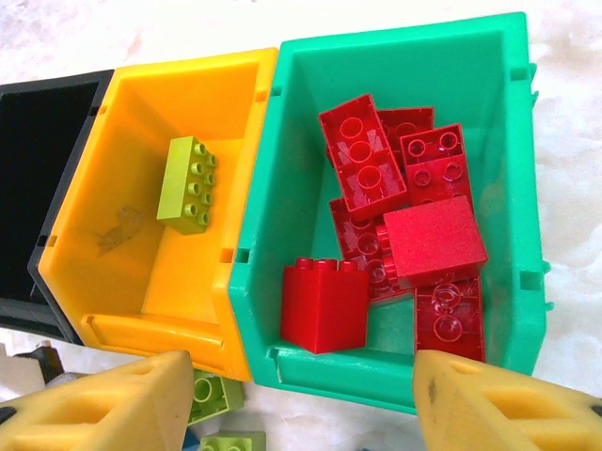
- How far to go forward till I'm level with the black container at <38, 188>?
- approximately 9.0 inches
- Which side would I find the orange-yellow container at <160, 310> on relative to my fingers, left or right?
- left
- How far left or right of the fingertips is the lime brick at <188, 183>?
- left by 3.1 inches
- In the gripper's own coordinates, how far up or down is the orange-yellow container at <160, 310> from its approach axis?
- down by 3.6 inches
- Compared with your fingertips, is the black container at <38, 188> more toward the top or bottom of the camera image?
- top
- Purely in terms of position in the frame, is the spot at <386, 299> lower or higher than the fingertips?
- higher
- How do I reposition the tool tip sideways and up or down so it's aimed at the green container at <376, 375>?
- right by 1.3 inches, down by 2.3 inches
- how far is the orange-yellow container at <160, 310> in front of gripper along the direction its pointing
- approximately 5.6 inches
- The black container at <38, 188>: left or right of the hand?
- left
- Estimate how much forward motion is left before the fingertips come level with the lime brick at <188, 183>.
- approximately 6.9 inches
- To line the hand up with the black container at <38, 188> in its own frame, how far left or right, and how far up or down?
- left by 8.8 inches, down by 1.2 inches
